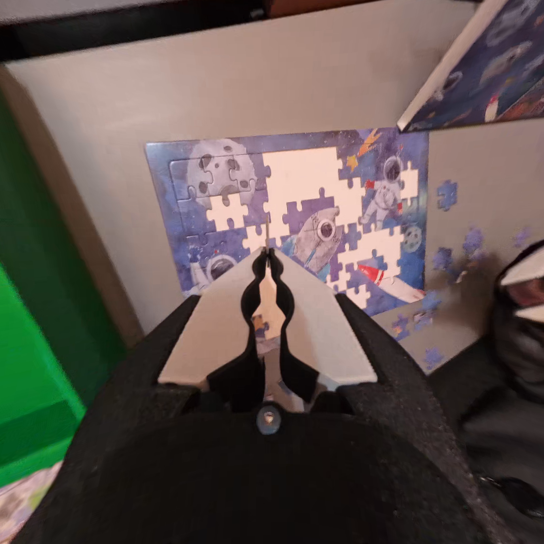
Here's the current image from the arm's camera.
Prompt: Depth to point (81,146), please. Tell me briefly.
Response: 16.8 centimetres.

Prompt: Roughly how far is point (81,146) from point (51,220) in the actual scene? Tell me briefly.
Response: Around 6.0 centimetres.

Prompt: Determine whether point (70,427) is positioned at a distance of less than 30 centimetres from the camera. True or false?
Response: True

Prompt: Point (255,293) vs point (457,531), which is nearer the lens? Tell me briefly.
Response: Looks like point (457,531).

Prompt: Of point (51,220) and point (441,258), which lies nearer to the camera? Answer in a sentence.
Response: Point (51,220) is nearer the lens.

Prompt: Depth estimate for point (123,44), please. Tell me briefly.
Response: 16.6 centimetres, roughly.

